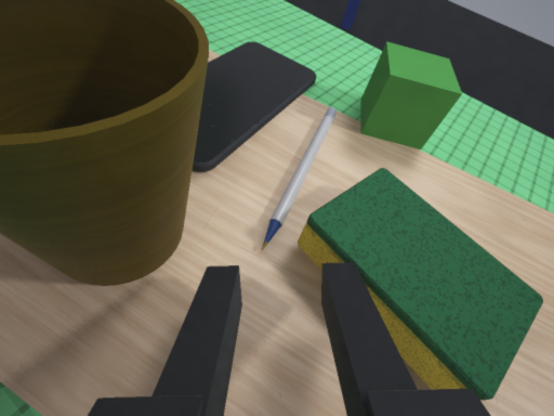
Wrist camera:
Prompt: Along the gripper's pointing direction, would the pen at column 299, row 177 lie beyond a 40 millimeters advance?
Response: Yep.

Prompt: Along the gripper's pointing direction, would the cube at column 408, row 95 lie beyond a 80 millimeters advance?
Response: Yep.

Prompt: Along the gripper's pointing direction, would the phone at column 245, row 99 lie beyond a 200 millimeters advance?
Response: Nope.

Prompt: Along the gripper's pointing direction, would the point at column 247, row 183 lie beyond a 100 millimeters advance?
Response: Nope.

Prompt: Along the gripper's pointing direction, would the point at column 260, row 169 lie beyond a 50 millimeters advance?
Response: Yep.

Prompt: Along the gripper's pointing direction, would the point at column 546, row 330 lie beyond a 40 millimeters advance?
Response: Nope.

